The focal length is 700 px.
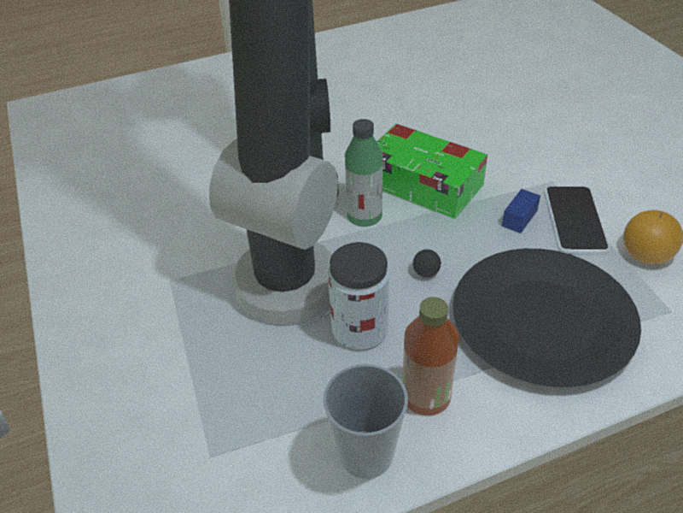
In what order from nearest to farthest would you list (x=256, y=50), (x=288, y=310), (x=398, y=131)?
(x=256, y=50) < (x=288, y=310) < (x=398, y=131)

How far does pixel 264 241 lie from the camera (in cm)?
86.6

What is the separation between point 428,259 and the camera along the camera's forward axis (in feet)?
3.136

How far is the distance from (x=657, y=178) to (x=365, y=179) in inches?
19.33

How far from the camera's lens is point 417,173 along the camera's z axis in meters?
1.056

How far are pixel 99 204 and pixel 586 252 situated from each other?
75.7 centimetres

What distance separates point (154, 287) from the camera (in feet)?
3.247

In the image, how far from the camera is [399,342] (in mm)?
902

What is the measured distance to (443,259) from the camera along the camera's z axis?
1008 mm

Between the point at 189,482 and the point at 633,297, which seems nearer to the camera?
the point at 189,482

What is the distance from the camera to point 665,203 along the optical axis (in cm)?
108.1

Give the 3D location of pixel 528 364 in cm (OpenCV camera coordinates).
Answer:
(23.0, 13.3, 85.7)

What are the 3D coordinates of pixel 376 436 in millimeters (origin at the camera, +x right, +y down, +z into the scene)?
(35, 177, 688)

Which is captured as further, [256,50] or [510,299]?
[510,299]

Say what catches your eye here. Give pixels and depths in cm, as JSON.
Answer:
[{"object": "cup", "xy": [365, 411], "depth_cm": 78.7}, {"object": "box", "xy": [430, 170], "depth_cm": 105.8}, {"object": "ball", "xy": [427, 263], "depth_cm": 95.5}, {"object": "jar", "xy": [359, 295], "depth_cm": 81.8}]

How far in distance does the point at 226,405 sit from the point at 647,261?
0.600 meters

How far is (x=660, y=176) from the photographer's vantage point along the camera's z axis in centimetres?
112.8

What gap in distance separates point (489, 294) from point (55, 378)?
0.575m
